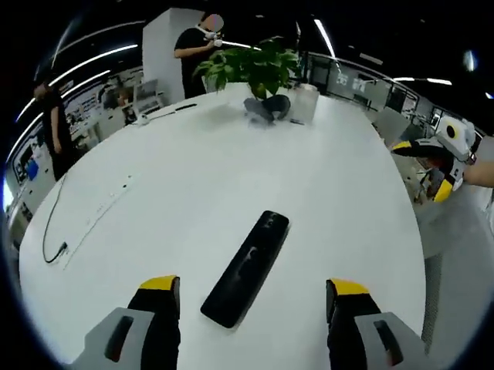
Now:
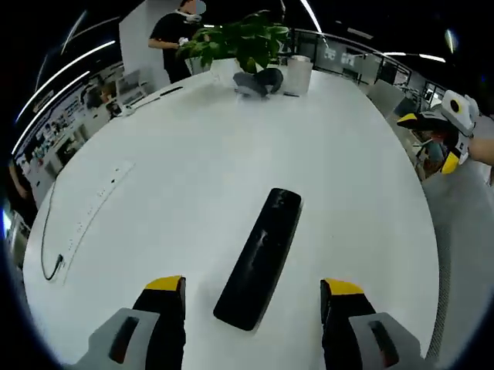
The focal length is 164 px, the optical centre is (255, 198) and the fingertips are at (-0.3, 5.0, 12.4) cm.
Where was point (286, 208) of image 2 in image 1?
[274, 229]
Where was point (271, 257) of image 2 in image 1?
[256, 269]
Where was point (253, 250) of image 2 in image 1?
[241, 261]
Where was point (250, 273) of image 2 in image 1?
[236, 280]
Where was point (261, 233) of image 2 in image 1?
[249, 248]
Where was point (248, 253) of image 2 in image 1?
[236, 263]
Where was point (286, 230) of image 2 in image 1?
[272, 248]
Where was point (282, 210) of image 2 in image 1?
[270, 230]
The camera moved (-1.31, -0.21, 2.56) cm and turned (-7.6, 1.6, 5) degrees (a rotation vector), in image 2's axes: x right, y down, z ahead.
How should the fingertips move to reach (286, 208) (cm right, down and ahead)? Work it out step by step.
In image 1: (274, 229)
Lens distortion: small
Without the rotation = (274, 229) rotated by (7.6, -1.6, -5) degrees = (271, 205)
Disparity in x = 271 - 286 = -15 px
Pixels from centre = 271 - 255 = 16 px
Depth = (focal length * move right - pixels from centre * move ahead) / disparity = (164 * (-1.31) - 16 * 2.56) / (-15) = (-214.84 - 40.96) / (-15) = -255.8 / (-15) = 17.1 cm
Right of the camera = (x - centre x) * depth / focal length = (286 - 255) * 17.1 / 164 = 3.2 cm
Down from the camera = (y - centre y) * depth / focal length = (208 - 198) * 17.1 / 164 = 1.0 cm
Offset = (right, down, depth) - fingertips = (3.2, 1.0, 17.1) - (-0.3, 5.0, 12.4) = (3.5, -4.0, 4.7) cm
Would closing now pinch that exact spot? no
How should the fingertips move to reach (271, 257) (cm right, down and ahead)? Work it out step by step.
In image 1: (256, 269)
Lens distortion: small
Without the rotation = (256, 269) rotated by (7.6, -1.6, -5) degrees = (256, 244)
Disparity in x = 256 - 271 = -15 px
Pixels from centre = 256 - 255 = 1 px
Depth = (focal length * move right - pixels from centre * move ahead) / disparity = (164 * (-1.31) - 1 * 2.56) / (-15) = (-214.84 - 2.56) / (-15) = -217.4 / (-15) = 14.5 cm
Right of the camera ~ 1.5 cm
Down from the camera ~ 5.5 cm
Offset = (right, down, depth) - fingertips = (1.5, 5.5, 14.5) - (-0.3, 5.0, 12.4) = (1.8, 0.5, 2.1) cm
Would closing now pinch that exact spot? no
